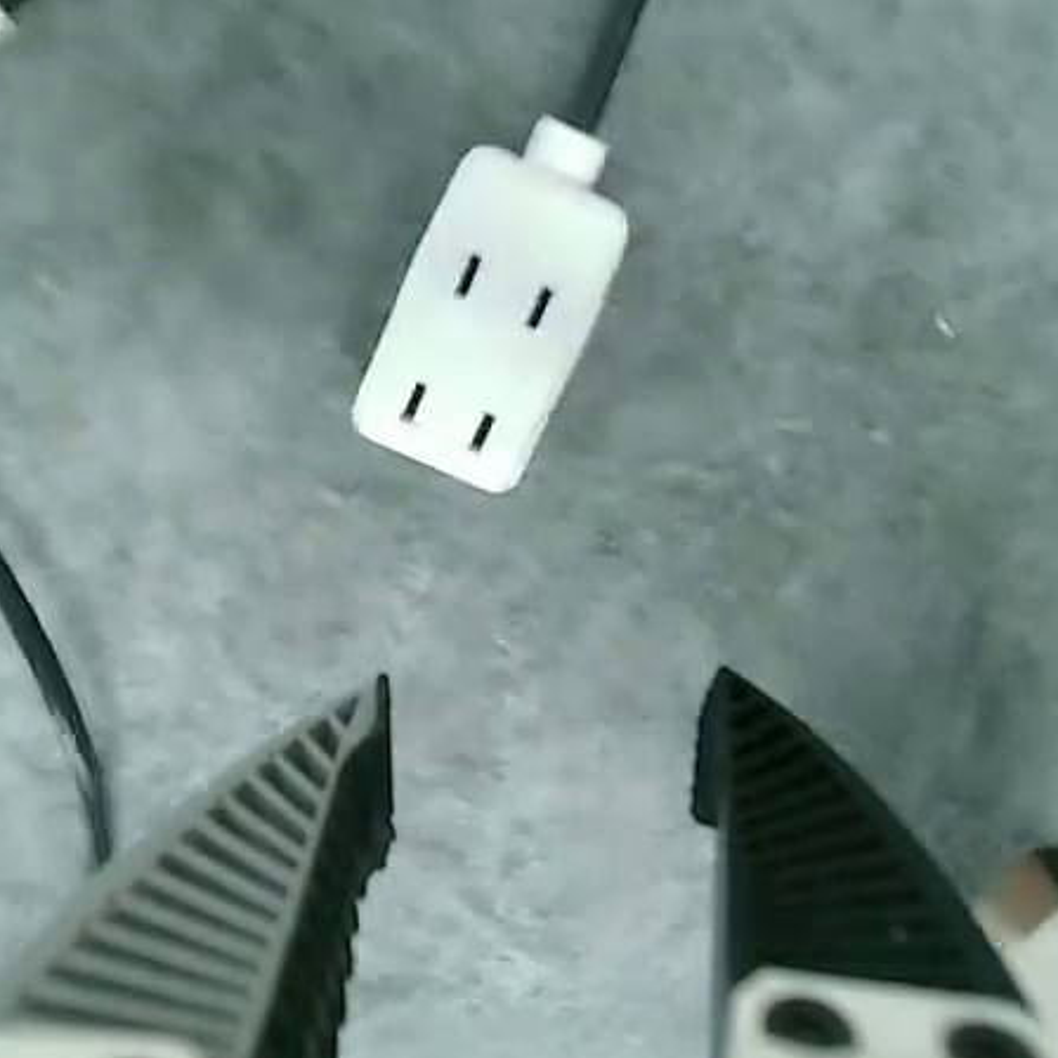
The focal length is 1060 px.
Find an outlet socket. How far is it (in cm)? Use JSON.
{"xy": [492, 350], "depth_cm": 17.1}
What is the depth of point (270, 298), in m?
0.190
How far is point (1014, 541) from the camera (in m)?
0.194
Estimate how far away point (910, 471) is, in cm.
19.1
